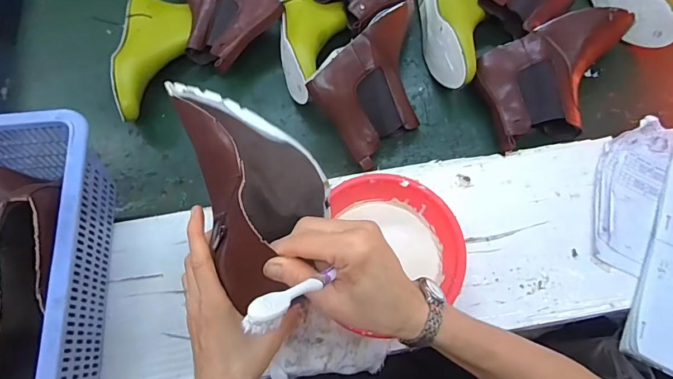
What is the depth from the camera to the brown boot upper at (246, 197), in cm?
39.5
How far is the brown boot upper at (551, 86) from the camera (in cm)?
62.9
